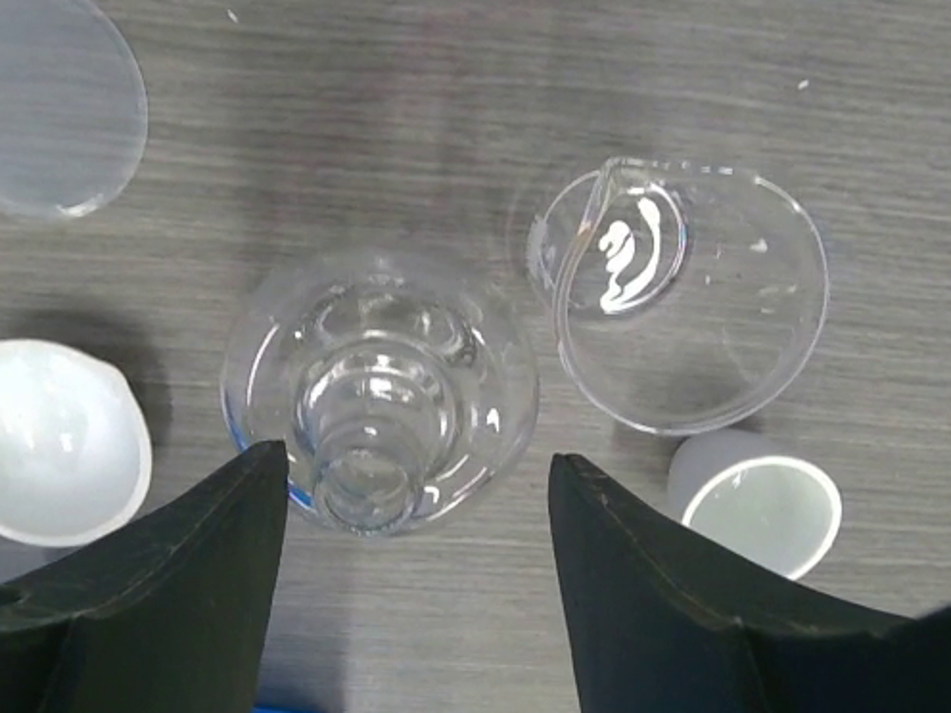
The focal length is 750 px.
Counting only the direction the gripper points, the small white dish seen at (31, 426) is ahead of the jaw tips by 4.7 centimetres.
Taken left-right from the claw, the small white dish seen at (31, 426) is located 11.4 centimetres left.
